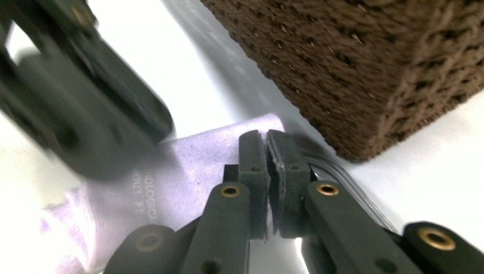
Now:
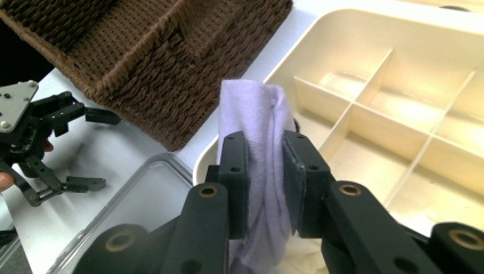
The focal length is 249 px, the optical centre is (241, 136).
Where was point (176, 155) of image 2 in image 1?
[348, 169]
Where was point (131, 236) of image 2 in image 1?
on the gripper
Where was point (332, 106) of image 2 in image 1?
out of view
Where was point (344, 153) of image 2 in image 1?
out of view
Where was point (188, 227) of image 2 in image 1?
on the gripper
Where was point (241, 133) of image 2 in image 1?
moved
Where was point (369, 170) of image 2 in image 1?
out of view
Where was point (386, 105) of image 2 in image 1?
out of view
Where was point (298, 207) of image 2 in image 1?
on the gripper
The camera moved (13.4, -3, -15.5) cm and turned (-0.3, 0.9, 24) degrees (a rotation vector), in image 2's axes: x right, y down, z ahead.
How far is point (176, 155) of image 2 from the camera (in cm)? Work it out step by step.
Match in image 1: (348, 169)
Lens distortion: small
Corrected for the turn = (348, 169) rotated by (0.3, -0.9, -24) degrees = (347, 122)
Disparity in x = 347 - 176 = 171 px
Pixels from centre = 347 - 241 = 106 px
Depth = (focal length * move right - pixels from centre * move ahead) / disparity = (249 * 13.4 - 106 * (-15.5)) / 171 = (3336.6 - (-1643)) / 171 = 4979.6 / 171 = 29.1 cm
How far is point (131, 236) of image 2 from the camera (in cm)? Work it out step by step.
Match in image 1: it moves with the camera, so can't triangulate
Depth: about 5.6 cm
